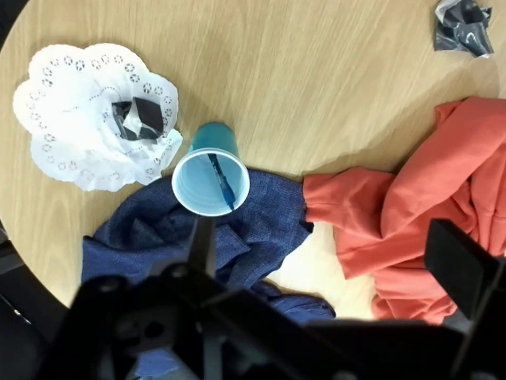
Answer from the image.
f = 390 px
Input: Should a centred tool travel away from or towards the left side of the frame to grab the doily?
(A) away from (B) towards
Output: (B)
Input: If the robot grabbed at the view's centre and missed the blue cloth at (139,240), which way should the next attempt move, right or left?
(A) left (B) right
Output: (A)
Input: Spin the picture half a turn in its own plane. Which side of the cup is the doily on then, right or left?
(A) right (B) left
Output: (A)
